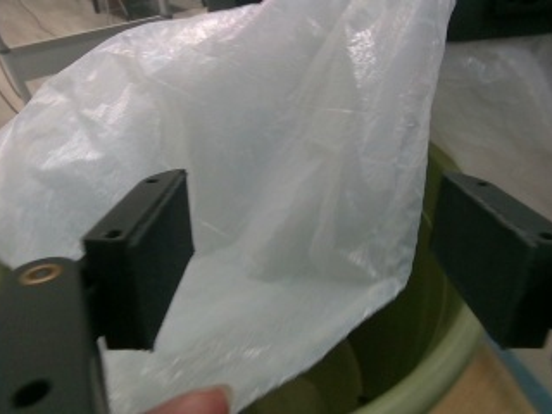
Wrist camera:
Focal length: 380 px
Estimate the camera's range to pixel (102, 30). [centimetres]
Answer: 175.4 cm
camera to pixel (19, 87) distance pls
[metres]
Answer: 1.627 m
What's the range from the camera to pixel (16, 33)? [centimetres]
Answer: 290.7 cm
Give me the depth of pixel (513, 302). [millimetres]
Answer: 76 mm
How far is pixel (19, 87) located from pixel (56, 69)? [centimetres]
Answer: 16.5 cm
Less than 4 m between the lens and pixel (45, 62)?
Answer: yes
